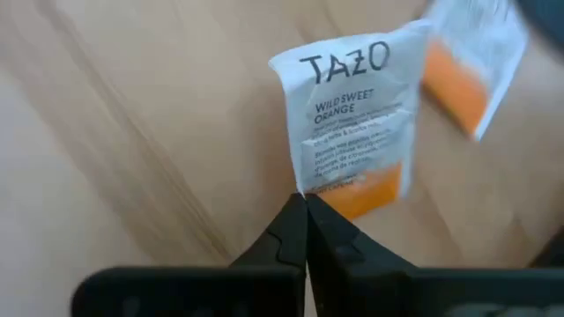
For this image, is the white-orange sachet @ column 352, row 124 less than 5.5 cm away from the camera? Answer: no
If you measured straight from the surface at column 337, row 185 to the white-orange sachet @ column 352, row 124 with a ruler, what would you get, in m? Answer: 0.023 m
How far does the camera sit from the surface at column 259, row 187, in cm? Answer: 11.4 cm
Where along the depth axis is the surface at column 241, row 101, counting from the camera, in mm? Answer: 112 mm
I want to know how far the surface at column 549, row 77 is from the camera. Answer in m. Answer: 0.175 m
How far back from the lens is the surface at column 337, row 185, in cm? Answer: 10.7 cm
